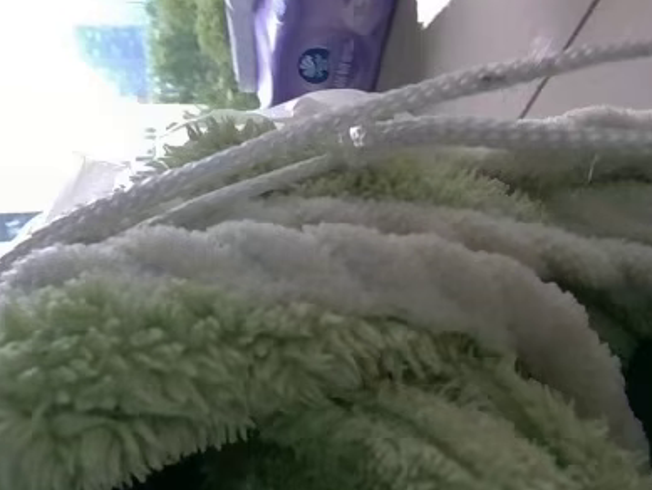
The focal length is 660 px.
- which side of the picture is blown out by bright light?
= the upper left
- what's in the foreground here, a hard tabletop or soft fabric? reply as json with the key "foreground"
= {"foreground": "soft fabric"}
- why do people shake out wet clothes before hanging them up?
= it helps get rid of wrinkles and lets them dry faster.
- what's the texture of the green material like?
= fluffy and shaggy
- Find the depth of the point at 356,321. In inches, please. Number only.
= 2.5
